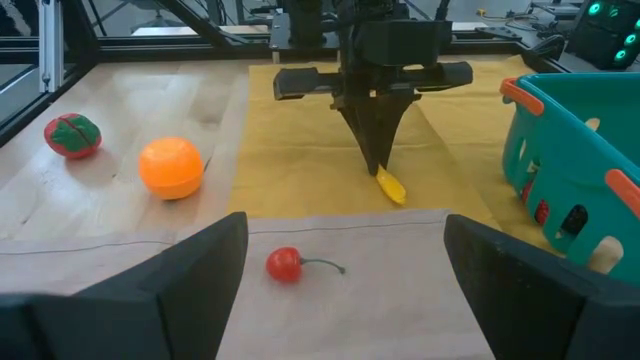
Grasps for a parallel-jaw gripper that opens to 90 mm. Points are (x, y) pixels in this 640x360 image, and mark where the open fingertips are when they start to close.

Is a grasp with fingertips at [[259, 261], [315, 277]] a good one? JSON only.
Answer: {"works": true}

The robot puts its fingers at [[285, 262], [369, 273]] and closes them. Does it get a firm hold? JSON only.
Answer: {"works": false, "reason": "finger_hits_object"}

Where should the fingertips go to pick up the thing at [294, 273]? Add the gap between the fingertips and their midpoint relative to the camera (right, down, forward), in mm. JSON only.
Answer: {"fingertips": [[277, 295], [296, 244]], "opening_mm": 44, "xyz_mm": [-22, 64, 232]}

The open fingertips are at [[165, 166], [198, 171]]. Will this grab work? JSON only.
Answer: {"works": false, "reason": "too_narrow"}

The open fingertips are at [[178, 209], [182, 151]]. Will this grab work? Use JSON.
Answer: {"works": true}

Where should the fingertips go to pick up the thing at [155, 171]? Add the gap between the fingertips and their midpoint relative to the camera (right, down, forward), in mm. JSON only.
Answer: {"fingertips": [[132, 192], [215, 165]], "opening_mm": 73, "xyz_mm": [-128, 0, 290]}

